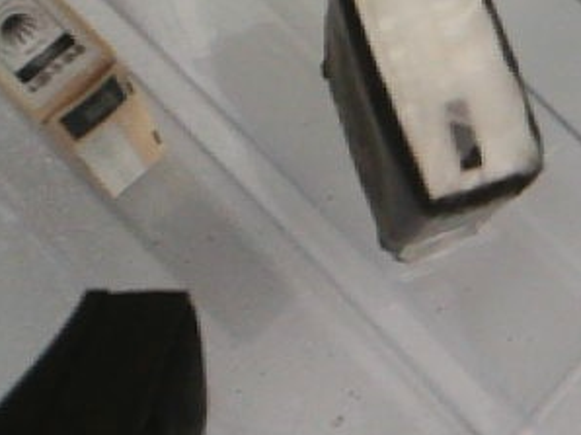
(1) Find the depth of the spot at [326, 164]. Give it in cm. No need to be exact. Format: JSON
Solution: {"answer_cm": 31}
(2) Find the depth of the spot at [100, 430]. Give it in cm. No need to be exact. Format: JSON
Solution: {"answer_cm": 9}
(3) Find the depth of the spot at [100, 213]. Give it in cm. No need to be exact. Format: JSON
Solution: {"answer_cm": 31}
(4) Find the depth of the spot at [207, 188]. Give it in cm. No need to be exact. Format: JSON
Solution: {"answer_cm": 31}
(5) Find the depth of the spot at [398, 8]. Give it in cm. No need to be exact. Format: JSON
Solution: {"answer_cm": 16}
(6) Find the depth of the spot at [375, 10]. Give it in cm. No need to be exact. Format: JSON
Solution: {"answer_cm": 16}
